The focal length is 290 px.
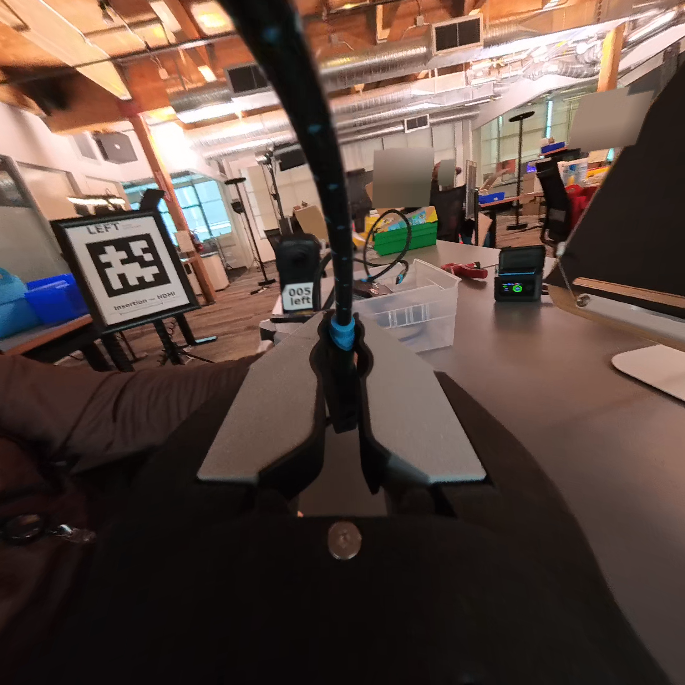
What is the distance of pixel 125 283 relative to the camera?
0.764 m

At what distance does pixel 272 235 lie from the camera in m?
4.670

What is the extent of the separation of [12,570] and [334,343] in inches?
14.18

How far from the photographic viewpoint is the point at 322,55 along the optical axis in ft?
13.608

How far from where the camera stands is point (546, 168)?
219.5cm

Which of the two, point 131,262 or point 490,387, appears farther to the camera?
point 131,262

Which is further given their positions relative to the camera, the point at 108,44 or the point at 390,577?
the point at 108,44

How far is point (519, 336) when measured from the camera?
42.1 cm

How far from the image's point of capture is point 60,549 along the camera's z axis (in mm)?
274

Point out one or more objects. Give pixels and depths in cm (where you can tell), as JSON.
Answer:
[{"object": "framed marker sign", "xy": [126, 267], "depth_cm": 77.0}, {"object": "clear plastic bin", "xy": [437, 296]}, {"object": "black hdmi plug", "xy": [343, 392], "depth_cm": 13.4}, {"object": "blue collar", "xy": [343, 333], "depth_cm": 12.0}]

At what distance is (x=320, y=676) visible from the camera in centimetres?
3.7

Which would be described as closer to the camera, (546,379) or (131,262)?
(546,379)

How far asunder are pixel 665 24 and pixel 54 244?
29.942 feet

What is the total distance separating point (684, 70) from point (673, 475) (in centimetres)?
35.2

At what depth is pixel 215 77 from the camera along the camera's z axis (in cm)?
410.9

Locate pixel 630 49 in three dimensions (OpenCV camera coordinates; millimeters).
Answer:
(4527, -4611, 4521)

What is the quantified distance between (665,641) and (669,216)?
28.6 centimetres

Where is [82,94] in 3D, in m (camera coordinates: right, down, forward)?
(-3.656, -3.500, 4.048)
